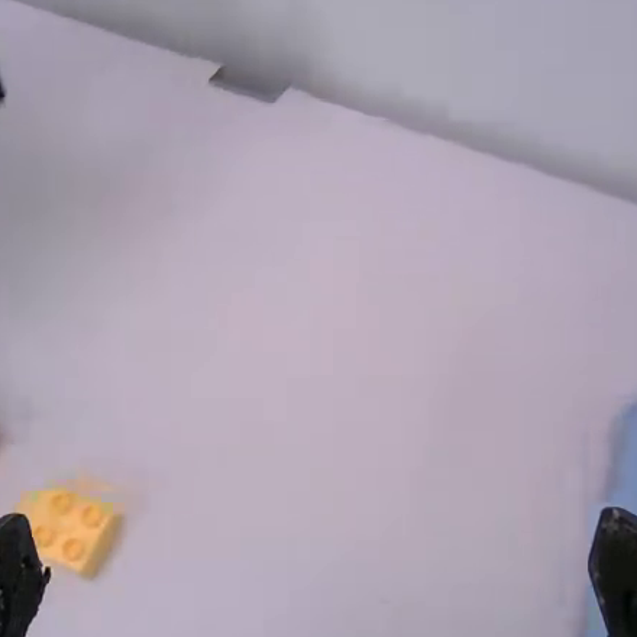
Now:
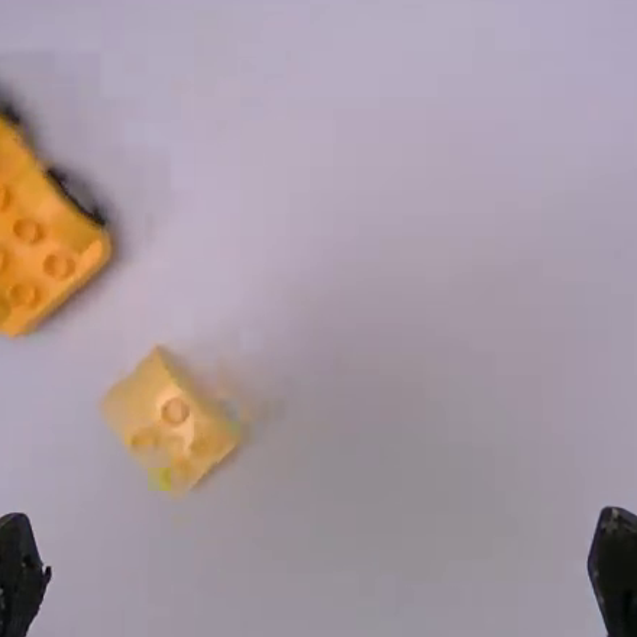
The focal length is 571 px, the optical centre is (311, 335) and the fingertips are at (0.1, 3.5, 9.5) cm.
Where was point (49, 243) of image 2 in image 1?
out of view
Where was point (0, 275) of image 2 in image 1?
out of view
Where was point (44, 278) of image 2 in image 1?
out of view
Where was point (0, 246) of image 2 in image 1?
out of view
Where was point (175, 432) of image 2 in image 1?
[67, 518]
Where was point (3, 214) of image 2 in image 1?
out of view
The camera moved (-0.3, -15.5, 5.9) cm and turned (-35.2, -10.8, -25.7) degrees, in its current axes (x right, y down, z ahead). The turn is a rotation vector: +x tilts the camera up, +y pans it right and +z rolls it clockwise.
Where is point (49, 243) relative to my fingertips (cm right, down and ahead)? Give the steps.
Same point in image 1: out of view, so can't triangulate
Estimated depth: about 19.5 cm
Right of the camera = (x - centre x) * depth / focal length = (49 - 311) * 19.5 / 571 = -8.9 cm
Down from the camera = (y - centre y) * depth / focal length = (243 - 335) * 19.5 / 571 = -3.1 cm
Offset = (right, down, depth) - fingertips = (-8.9, -3.1, 19.5) - (0.1, 3.5, 9.5) = (-9.0, -6.6, 10.0) cm
Between the fingers? no
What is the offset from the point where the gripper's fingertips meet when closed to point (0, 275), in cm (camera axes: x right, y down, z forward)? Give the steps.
Same point in image 1: out of view, so can't triangulate
Estimated depth: about 19.5 cm
Right of the camera = (x - centre x) * depth / focal length = (0 - 311) * 19.5 / 571 = -10.6 cm
Down from the camera = (y - centre y) * depth / focal length = (275 - 335) * 19.5 / 571 = -2.0 cm
Offset = (right, down, depth) - fingertips = (-10.6, -2.0, 19.5) - (0.1, 3.5, 9.5) = (-10.7, -5.5, 10.0) cm
Between the fingers? no
